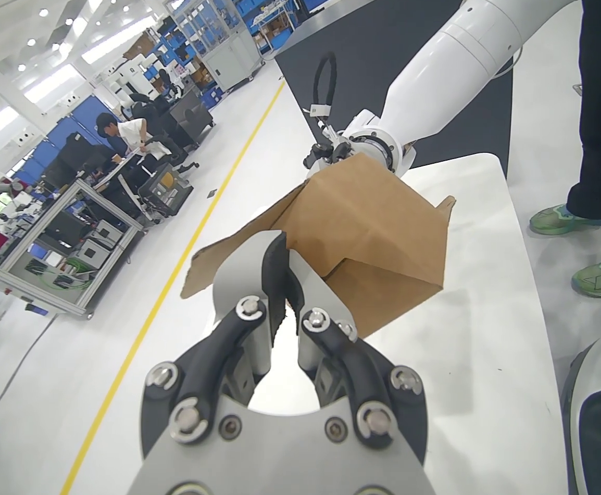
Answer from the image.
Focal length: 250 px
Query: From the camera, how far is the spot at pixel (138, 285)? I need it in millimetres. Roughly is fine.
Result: 2261 mm
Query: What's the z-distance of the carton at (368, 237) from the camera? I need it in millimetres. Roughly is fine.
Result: 117 mm
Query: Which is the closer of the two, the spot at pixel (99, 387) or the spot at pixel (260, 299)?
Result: the spot at pixel (260, 299)
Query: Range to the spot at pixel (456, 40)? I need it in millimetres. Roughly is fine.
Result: 272 mm
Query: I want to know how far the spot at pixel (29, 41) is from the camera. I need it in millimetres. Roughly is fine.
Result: 4102 mm
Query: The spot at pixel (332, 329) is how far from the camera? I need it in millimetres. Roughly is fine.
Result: 83 mm
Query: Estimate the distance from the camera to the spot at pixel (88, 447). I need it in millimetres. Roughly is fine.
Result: 1378 mm
